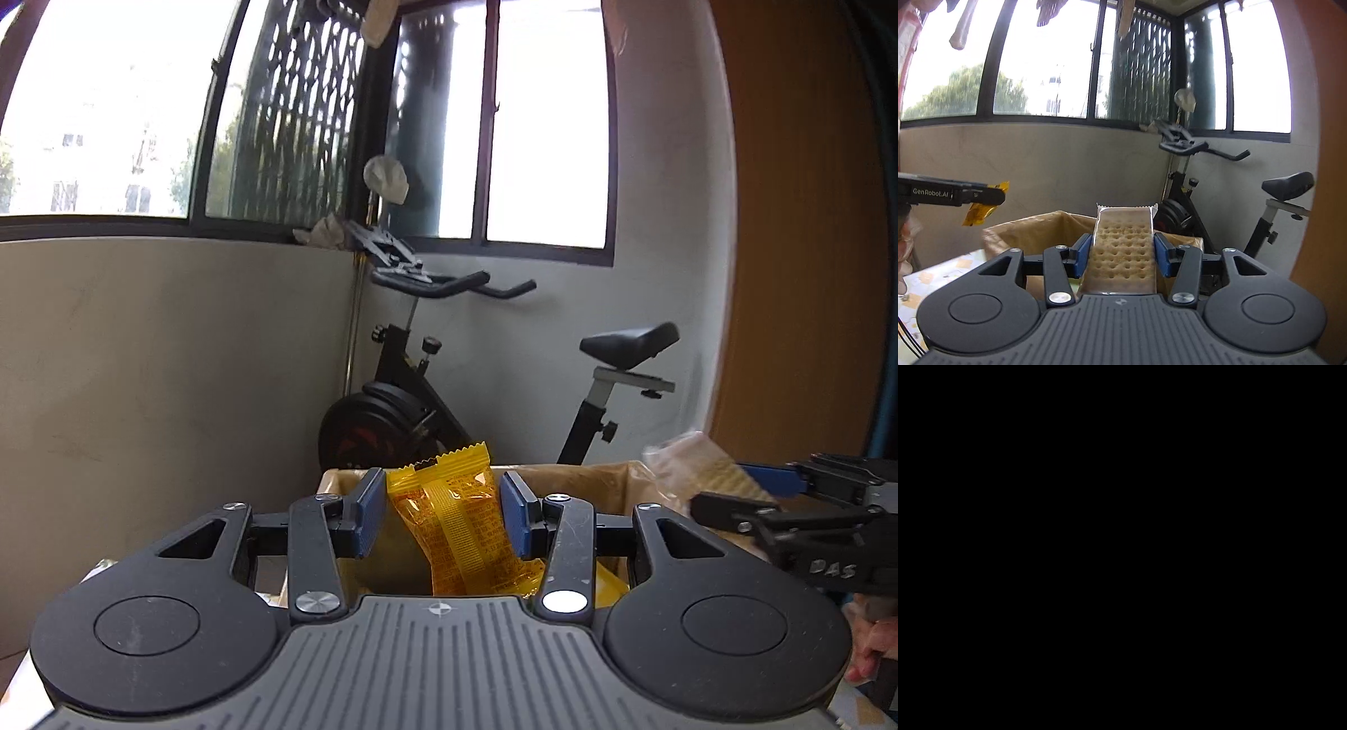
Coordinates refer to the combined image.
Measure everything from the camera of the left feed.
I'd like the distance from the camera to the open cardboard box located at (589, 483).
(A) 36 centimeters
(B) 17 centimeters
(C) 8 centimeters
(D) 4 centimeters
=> A
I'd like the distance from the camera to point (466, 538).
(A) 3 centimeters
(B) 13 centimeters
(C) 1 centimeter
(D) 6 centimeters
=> B
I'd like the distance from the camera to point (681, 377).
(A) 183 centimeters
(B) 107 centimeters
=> B
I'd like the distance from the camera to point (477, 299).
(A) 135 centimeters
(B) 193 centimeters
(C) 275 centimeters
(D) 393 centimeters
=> A
